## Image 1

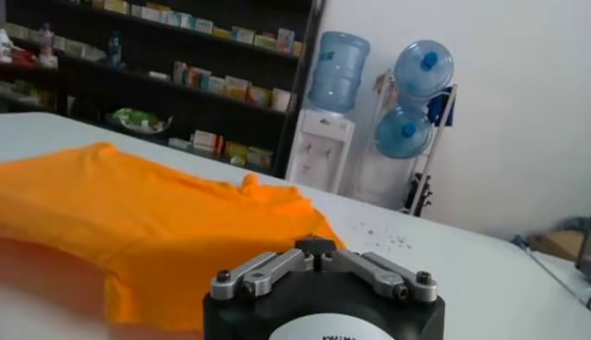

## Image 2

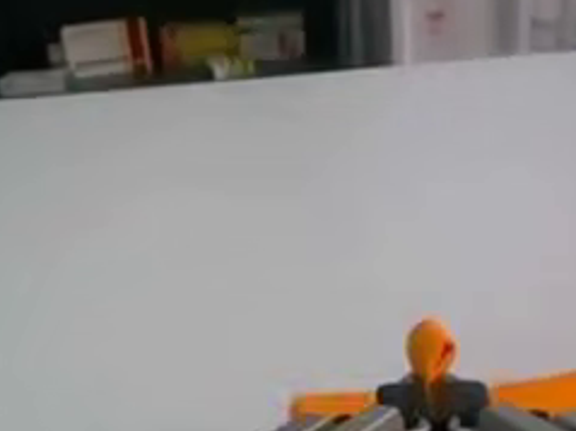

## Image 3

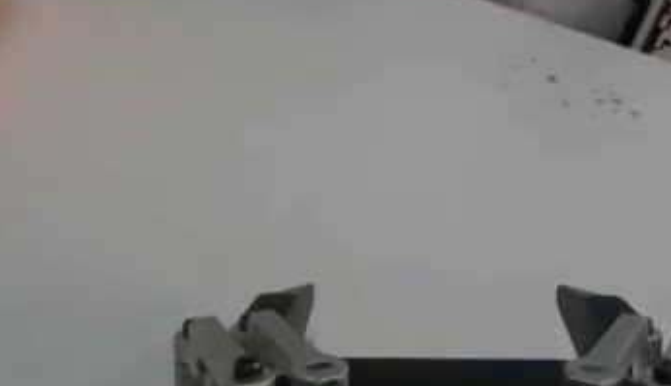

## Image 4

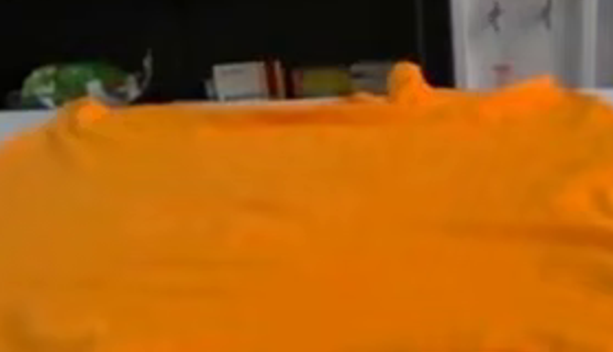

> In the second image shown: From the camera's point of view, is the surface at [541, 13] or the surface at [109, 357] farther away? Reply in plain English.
The surface at [541, 13], it's more distant.
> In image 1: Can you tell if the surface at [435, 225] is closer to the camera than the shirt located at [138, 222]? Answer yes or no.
No
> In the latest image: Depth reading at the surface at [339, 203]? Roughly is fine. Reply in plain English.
Maybe 0.5 m.
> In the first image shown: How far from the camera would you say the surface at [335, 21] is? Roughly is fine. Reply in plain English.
1.8 m, roughly.
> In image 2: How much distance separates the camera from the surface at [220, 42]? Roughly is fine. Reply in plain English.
Close to 1.8 m.
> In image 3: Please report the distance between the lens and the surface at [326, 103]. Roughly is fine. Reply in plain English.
Close to 0.4 m.
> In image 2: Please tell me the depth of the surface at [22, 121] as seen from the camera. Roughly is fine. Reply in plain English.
Close to 0.6 m.
